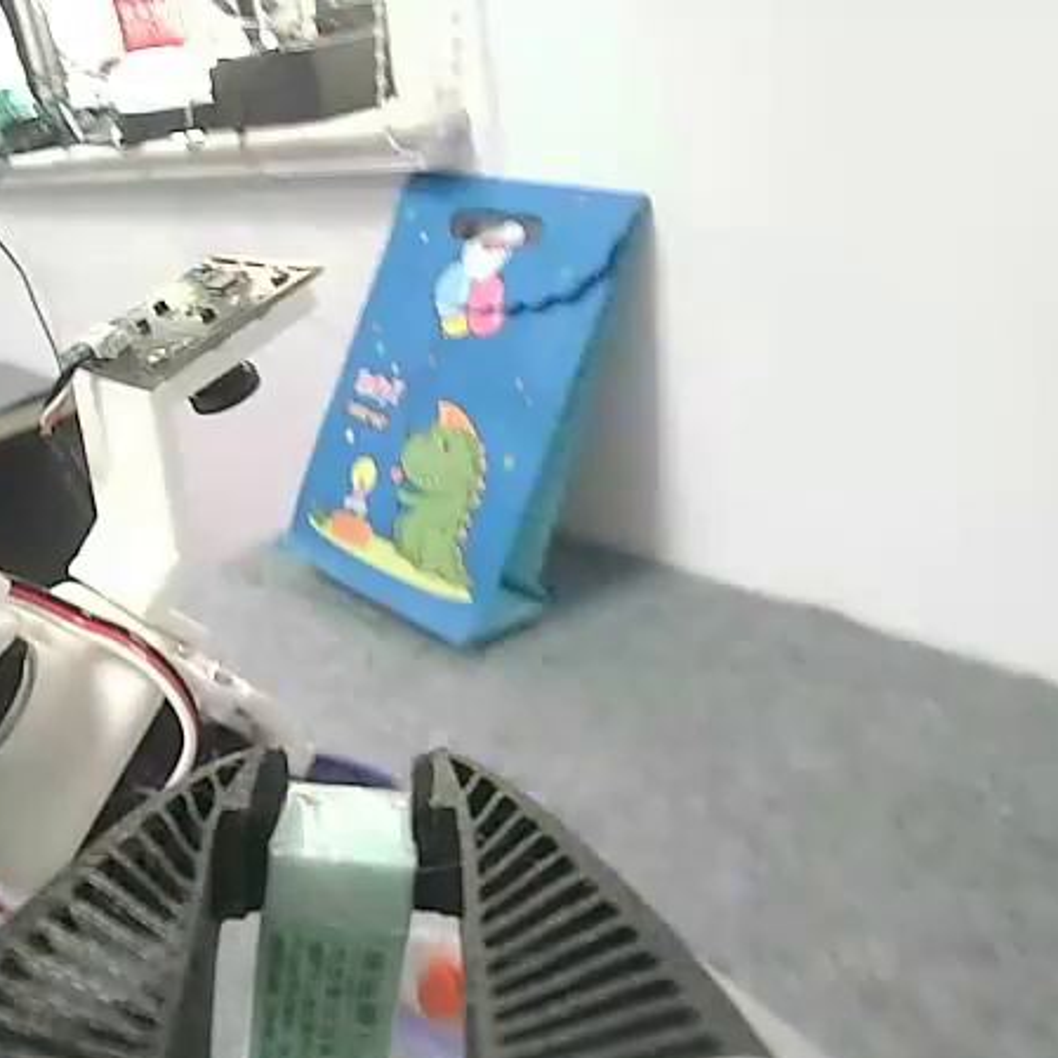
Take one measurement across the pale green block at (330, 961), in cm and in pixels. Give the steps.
Real span ≈ 1.5 cm
Opposite edges: (258, 952), (400, 970)
Apparent span = √((400 - 258)² + (970 - 952)²) = 143 px
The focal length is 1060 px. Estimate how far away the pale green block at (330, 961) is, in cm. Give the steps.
Distance from the camera = focal length × real span / apparent span = 1060 × 1.5 / 143 = 11.1 cm
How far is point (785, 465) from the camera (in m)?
0.581
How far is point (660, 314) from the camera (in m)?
0.605
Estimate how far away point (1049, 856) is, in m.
0.404
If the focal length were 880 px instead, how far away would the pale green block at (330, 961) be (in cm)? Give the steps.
Distance from the camera = focal length × real span / apparent span = 880 × 1.5 / 143 = 9.2 cm
